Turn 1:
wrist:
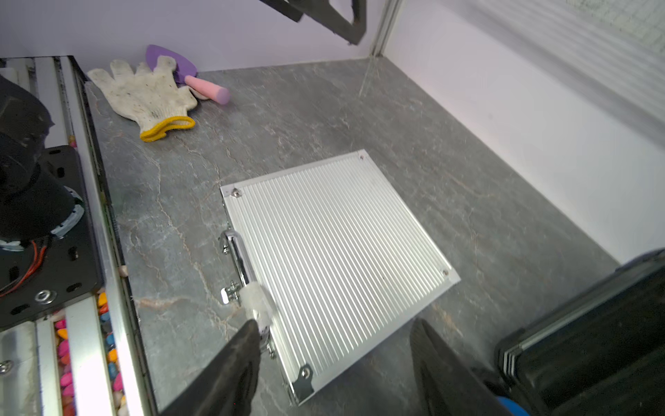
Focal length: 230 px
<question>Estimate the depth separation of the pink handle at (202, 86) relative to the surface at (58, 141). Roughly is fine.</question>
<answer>The pink handle at (202, 86) is farther by 4 in.</answer>
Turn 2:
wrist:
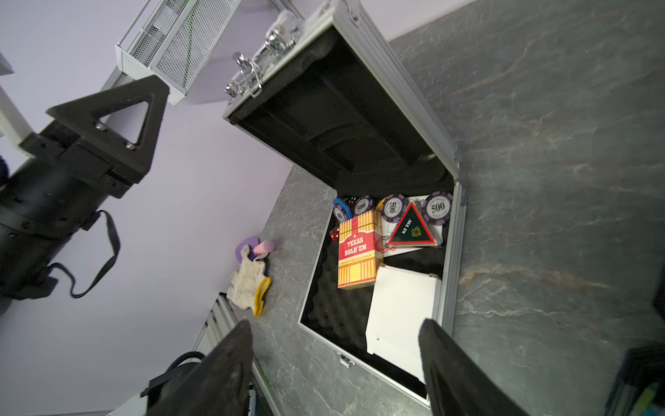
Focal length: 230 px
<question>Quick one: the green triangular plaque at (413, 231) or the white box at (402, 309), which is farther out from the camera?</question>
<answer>My answer is the green triangular plaque.</answer>
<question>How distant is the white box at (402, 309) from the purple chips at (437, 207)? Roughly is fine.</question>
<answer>Estimated: 5 in.</answer>
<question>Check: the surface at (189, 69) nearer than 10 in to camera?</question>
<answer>no</answer>
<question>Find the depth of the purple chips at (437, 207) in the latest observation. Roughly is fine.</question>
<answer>11 in or so.</answer>
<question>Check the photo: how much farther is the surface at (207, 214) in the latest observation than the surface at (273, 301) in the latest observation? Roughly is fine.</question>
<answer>The surface at (207, 214) in the latest observation is 5 in farther back.</answer>
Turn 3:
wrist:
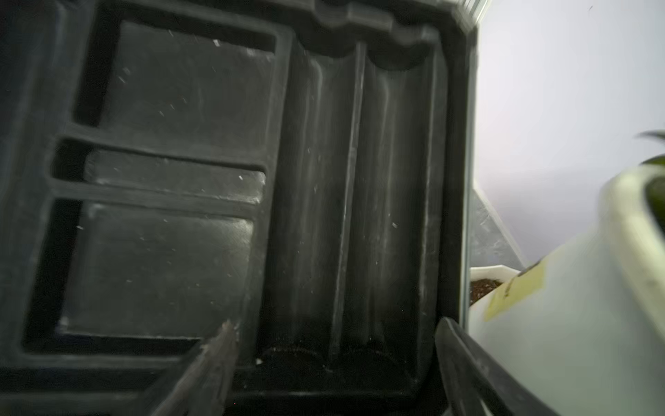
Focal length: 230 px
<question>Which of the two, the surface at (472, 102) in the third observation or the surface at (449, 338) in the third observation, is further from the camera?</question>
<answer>The surface at (472, 102) in the third observation, by depth.</answer>
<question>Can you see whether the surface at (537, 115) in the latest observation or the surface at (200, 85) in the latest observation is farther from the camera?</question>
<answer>The more distant is the surface at (537, 115) in the latest observation.</answer>
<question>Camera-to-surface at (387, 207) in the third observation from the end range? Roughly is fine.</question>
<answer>It's 15 in away.</answer>
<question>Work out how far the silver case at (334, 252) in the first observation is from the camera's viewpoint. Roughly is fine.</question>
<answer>The depth is 12 in.</answer>
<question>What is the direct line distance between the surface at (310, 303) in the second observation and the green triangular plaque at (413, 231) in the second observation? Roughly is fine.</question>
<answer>It's about 7 in.</answer>
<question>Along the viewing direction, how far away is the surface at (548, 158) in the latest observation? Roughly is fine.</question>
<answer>It's roughly 12 in from the lens.</answer>
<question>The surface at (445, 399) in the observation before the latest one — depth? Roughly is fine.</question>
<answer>Depth: 3 in.</answer>
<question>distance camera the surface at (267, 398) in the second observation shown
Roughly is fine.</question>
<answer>Depth: 15 in.</answer>
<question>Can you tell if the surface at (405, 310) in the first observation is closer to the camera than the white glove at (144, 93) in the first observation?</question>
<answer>yes</answer>
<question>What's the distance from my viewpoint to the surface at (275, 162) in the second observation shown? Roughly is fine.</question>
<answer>It's about 27 in away.</answer>
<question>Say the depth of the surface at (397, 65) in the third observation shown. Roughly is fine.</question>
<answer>6 in, roughly.</answer>
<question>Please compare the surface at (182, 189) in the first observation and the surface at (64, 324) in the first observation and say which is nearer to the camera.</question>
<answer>The surface at (64, 324) in the first observation, by the look of it.</answer>
